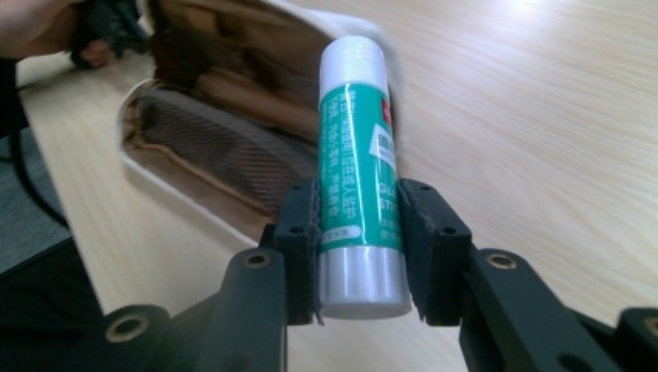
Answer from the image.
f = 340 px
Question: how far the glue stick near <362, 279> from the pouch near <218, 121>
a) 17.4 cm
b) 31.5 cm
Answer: a

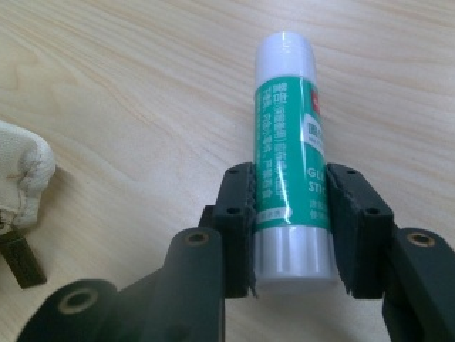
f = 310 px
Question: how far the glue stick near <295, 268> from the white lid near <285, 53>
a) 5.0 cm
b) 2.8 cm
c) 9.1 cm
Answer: c

